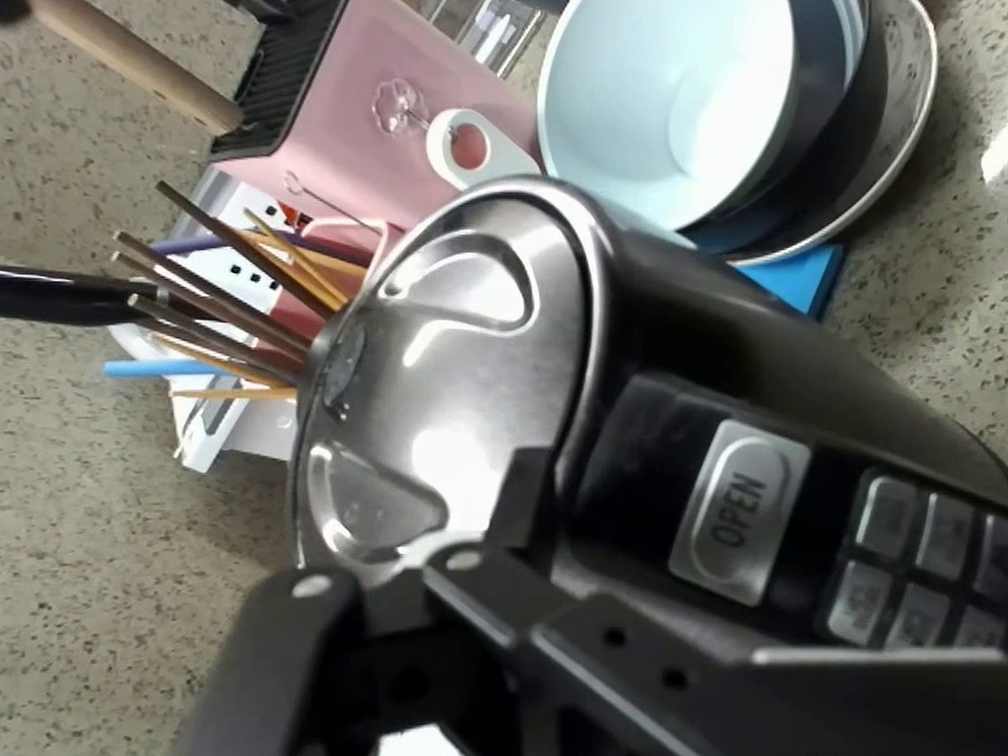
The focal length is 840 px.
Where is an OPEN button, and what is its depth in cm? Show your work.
Position in the image: (743, 514)
Edges: (710, 590), (767, 431)
Apparent span = √((767 - 710)² + (590 - 431)²) = 169 px
Real span ≈ 3.0 cm
Distance = focal length × real span / apparent span = 840 × 3.0 / 169 = 14.9 cm
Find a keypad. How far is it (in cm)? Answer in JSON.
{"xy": [887, 514], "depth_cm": 14.7}
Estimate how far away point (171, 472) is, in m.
0.627
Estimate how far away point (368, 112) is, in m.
0.381
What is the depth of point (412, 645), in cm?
11.1
